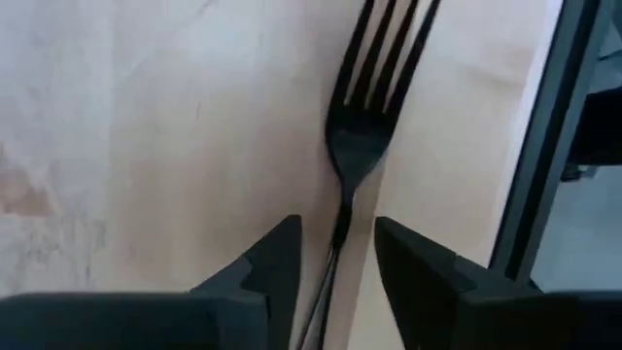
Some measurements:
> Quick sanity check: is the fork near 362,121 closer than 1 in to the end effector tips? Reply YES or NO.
NO
